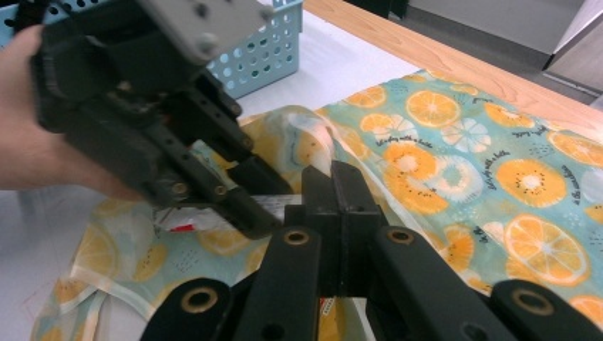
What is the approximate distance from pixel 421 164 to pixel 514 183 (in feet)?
0.236

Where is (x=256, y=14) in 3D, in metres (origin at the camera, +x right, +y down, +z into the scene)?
(-0.017, -0.061, 0.121)

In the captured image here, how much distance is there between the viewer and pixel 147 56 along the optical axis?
109 millimetres

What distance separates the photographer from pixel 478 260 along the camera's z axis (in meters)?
0.211

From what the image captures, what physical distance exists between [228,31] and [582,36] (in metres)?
1.972

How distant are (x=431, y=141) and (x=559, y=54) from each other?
1.548 metres

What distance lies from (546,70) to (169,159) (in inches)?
67.27

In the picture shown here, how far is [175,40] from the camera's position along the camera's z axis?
0.097m

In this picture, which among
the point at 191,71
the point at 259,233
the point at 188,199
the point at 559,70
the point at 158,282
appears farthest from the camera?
the point at 559,70

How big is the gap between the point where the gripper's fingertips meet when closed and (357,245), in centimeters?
3.4

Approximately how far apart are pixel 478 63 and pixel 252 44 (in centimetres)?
28.8

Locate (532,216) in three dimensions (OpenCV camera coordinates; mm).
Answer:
(173, 35, 229)

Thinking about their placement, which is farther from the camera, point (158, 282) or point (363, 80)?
point (363, 80)

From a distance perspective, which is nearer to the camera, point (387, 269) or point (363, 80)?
point (387, 269)

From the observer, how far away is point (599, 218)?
0.739 feet

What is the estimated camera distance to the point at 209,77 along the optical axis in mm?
178

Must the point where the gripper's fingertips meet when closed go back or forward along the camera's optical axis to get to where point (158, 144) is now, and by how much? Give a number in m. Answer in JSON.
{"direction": "forward", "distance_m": 0.028}

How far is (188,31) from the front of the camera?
0.320ft

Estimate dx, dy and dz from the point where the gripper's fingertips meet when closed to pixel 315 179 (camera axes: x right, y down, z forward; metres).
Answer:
(-0.003, -0.003, 0.007)

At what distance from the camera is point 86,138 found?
124 mm

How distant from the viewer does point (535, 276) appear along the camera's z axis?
203 mm

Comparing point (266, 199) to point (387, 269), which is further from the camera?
point (266, 199)

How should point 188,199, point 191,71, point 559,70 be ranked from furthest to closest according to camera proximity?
point 559,70 → point 188,199 → point 191,71

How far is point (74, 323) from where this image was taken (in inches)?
7.85

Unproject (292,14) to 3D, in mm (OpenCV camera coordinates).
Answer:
(-8, -154, 305)

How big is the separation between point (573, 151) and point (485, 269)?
14.6cm

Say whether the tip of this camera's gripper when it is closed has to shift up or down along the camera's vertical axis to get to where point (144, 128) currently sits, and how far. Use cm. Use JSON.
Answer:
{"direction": "up", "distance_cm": 2.5}
